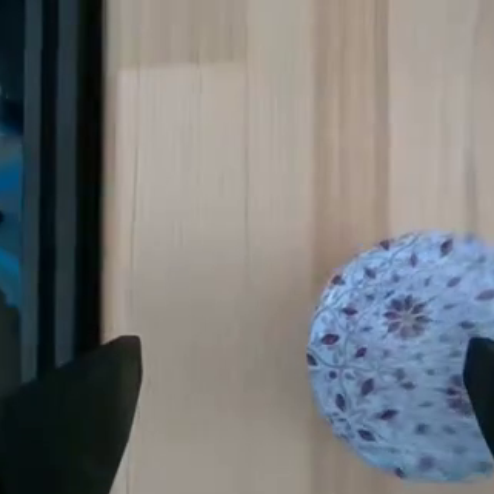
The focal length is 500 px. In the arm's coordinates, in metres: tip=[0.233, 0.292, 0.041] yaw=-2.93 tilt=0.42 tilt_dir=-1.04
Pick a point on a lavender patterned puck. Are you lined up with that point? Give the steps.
Lavender patterned puck: at (434, 354)
Spot straight below the gripper: (314, 351)
Offset right in the image ≈ 0.029 m
Offset up in the image ≈ 0.000 m
Image right, in the arm's axes = (cos(yaw), sin(yaw)) = (cos(-2.93), sin(-2.93)) = (-0.978, -0.210)
Image up, in the arm's axes = (-sin(yaw), cos(yaw)) = (0.210, -0.978)
Move = offset right * image right + offset up * image up = 0.029 * (-0.978, -0.210) + 0.000 * (0.210, -0.978) = (-0.028, -0.006) m
Target = tip + move = (0.233, 0.292) + (-0.028, -0.006) = (0.205, 0.286) m
Distance to move = sqrt((-0.028)^2 + (-0.006)^2) = 0.029 m
Lined up (within 0.02 m)? 0.029 >= 0.02, so no
